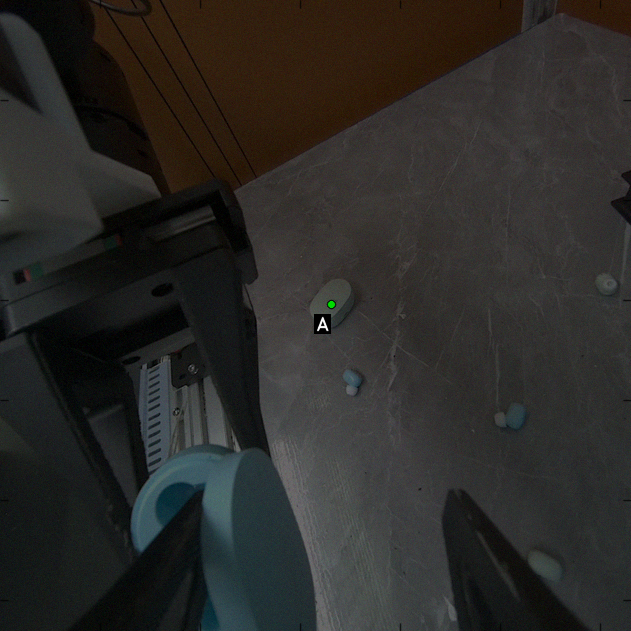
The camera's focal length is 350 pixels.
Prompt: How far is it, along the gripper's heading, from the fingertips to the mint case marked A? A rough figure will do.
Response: 0.31 metres.

